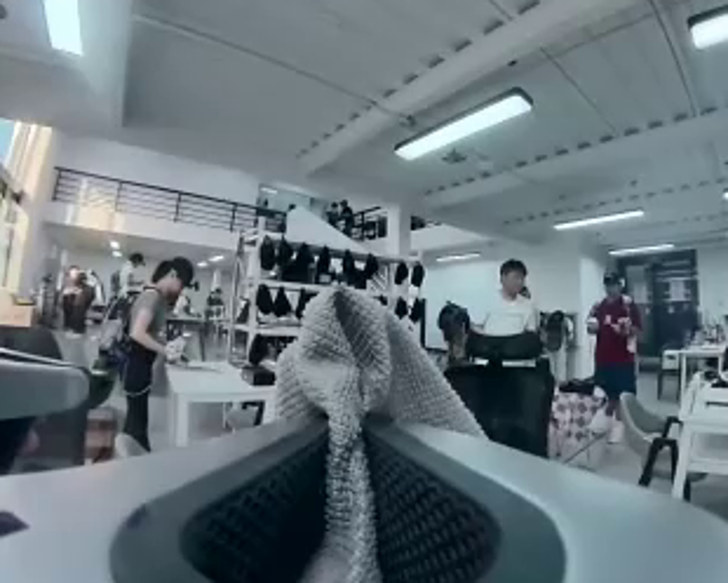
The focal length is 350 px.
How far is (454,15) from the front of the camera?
1.678 m

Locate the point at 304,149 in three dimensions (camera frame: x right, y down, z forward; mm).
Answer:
(-656, -1543, 3627)

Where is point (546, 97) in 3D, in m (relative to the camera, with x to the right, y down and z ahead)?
(1.493, -1.516, 2.419)

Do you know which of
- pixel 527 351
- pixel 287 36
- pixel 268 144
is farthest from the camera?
pixel 268 144

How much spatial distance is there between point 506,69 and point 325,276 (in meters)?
2.459

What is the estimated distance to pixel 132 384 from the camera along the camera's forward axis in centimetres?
211.5

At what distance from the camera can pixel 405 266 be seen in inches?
158.36

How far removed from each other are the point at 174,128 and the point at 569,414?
4.352 meters

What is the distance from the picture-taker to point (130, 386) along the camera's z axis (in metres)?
2.110

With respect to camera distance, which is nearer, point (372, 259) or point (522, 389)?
point (522, 389)

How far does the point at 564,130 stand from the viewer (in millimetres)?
2900

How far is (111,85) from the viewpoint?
2034mm

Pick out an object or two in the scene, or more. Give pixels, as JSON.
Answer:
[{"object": "grey knitted cloth", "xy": [332, 570]}]

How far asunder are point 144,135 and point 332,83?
1.940 m

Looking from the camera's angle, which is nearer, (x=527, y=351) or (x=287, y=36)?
(x=527, y=351)

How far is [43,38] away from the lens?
1.580 m

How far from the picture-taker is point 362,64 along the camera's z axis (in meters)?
2.200

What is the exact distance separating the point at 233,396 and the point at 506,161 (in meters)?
3.561
